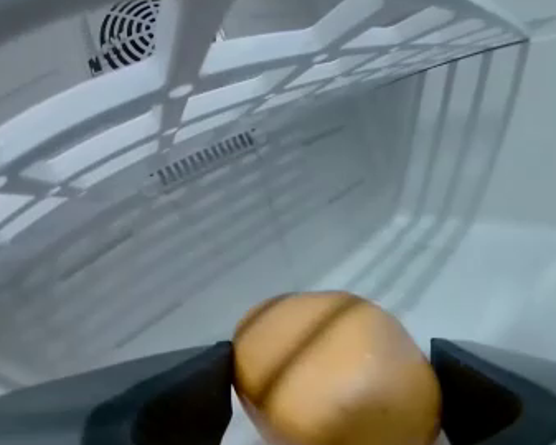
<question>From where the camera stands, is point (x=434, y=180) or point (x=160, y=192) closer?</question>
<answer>point (x=160, y=192)</answer>
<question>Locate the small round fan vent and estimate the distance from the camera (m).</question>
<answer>(x=129, y=30), 0.133 meters</answer>
